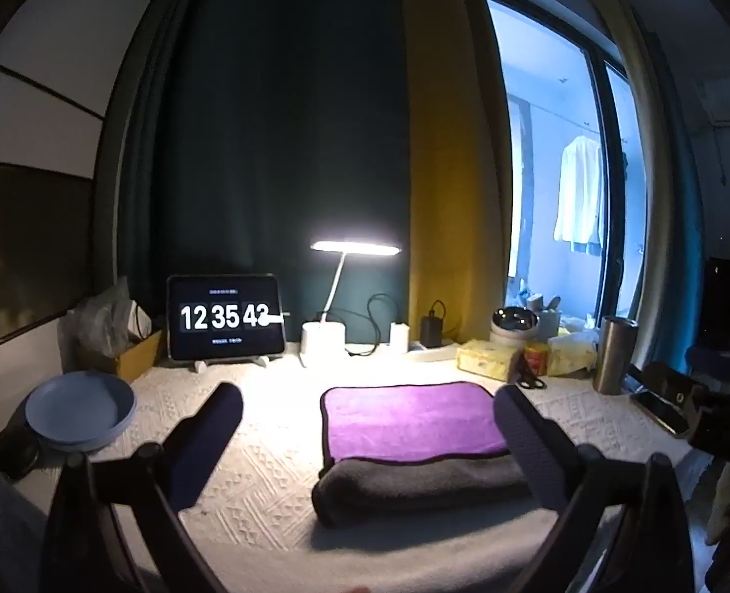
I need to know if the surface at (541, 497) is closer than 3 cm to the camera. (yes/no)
no

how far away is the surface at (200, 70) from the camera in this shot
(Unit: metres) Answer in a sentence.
In this image, the depth of the surface at (200, 70) is roughly 0.477 m.

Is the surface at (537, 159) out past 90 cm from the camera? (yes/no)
yes

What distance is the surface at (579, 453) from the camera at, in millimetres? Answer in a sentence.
Seen from the camera, the surface at (579, 453) lies at a depth of 60 mm.

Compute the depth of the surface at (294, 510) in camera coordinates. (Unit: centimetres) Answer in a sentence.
The estimated depth of the surface at (294, 510) from the camera is 23.9 cm.

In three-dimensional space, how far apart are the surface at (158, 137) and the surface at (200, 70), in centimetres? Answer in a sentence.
The Euclidean distance from the surface at (158, 137) to the surface at (200, 70) measures 18.5 cm.

